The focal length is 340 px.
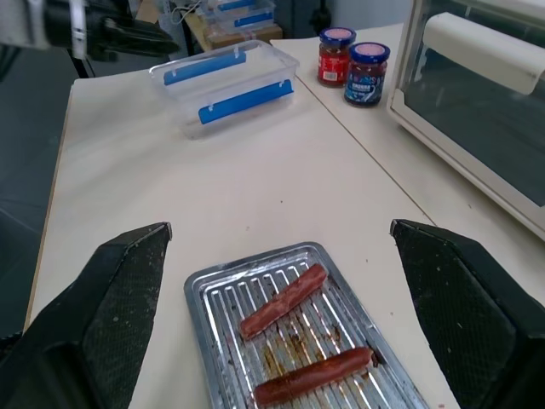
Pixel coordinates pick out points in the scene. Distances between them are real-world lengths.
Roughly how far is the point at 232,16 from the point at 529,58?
99.0 cm

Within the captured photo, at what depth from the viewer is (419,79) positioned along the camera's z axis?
15.90 inches

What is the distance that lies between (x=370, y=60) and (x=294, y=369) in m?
0.412

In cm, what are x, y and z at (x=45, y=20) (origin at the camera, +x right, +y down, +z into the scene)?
(-21.5, -17.6, 32.4)

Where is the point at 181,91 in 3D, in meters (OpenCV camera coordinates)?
(-0.138, -0.179, 0.541)

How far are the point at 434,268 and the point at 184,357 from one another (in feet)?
0.791

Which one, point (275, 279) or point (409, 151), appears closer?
point (275, 279)

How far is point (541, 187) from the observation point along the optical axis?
296 mm

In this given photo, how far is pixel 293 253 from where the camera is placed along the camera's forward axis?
320mm

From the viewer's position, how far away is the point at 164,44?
0.383 meters

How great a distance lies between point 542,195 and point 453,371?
12.03 inches

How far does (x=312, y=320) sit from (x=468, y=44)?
0.270m

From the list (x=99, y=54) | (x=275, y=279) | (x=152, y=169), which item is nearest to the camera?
(x=275, y=279)

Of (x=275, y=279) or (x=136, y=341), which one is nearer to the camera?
(x=136, y=341)

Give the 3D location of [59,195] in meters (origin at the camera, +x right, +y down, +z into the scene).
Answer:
(-0.245, -0.008, 0.393)

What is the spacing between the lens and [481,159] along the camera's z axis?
13.58 inches

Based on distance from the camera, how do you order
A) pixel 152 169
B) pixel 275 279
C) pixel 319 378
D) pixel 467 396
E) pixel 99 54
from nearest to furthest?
pixel 467 396, pixel 319 378, pixel 275 279, pixel 99 54, pixel 152 169

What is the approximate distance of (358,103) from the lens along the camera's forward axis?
517 millimetres

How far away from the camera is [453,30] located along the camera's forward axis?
30.0 centimetres

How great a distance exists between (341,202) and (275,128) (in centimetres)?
17.1

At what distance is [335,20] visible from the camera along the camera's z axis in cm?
111.0

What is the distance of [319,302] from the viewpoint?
0.289 metres

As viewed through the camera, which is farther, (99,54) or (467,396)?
(99,54)
